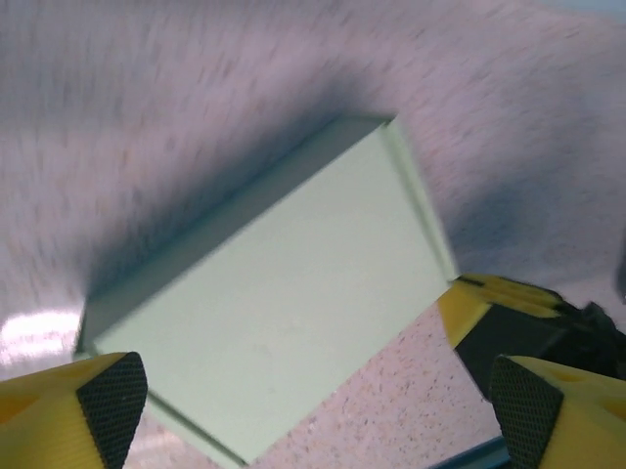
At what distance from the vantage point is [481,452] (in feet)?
1.196

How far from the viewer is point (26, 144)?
0.461 feet

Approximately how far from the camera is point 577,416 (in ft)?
0.210

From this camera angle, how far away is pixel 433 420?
12.49 inches

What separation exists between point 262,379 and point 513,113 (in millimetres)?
221

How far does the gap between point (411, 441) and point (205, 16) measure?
0.330 meters

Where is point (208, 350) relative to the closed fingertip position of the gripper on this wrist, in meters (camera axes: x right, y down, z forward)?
(-0.044, 0.013, 0.063)

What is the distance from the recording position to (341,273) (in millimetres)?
173

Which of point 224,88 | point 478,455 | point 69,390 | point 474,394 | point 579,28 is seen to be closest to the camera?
point 69,390

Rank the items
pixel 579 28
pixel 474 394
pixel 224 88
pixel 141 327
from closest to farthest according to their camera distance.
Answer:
pixel 141 327, pixel 224 88, pixel 579 28, pixel 474 394

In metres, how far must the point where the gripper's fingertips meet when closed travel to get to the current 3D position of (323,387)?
0.107

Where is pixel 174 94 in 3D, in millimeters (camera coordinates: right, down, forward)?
(-57, -58, 157)

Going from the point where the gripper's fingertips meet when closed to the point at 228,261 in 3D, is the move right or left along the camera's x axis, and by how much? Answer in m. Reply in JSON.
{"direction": "left", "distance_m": 0.034}

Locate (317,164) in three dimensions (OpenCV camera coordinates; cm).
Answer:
(0.2, -2.9, 16.0)

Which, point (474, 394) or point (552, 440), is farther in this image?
point (474, 394)

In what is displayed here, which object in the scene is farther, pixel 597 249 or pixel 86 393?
pixel 597 249

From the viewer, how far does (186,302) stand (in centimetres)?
14.5

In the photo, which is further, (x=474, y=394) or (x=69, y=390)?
(x=474, y=394)

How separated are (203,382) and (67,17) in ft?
0.485

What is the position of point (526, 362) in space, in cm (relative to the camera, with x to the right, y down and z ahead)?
(4.7, 2.8, 8.2)

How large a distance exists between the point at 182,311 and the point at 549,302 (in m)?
0.198

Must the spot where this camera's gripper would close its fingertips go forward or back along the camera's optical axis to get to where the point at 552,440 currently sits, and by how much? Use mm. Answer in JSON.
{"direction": "back", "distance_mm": 22}

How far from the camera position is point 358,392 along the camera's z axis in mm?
266

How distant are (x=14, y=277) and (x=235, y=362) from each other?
9.6 centimetres

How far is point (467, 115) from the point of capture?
0.748ft

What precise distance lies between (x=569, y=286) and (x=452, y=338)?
200 mm

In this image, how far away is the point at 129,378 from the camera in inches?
3.43
